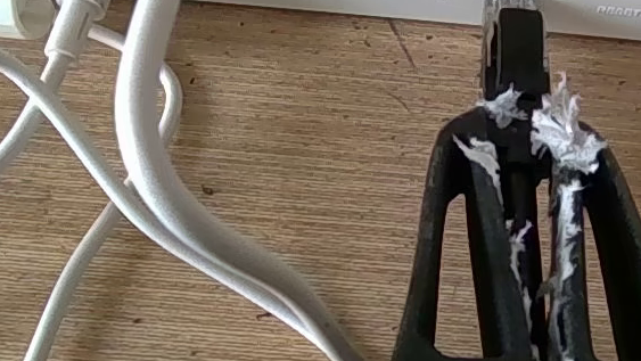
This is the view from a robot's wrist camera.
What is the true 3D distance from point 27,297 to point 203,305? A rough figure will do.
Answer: Around 31 mm.
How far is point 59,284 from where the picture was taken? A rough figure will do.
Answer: Around 135 mm.
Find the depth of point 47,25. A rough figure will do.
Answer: Around 149 mm.
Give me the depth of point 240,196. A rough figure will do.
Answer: Around 143 mm.
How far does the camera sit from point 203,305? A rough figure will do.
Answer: Around 135 mm.
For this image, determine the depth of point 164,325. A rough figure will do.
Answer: Around 134 mm.
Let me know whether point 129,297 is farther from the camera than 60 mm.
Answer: Yes.
